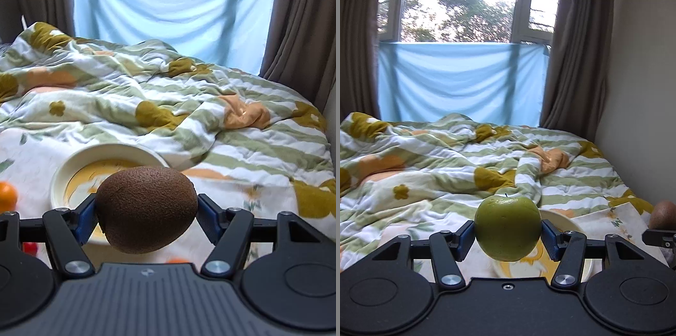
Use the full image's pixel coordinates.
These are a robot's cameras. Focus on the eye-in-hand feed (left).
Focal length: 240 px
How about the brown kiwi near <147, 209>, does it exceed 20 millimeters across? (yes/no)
Yes.
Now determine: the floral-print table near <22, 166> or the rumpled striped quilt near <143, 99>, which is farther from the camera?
The rumpled striped quilt.
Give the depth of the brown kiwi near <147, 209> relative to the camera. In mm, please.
111 millimeters.
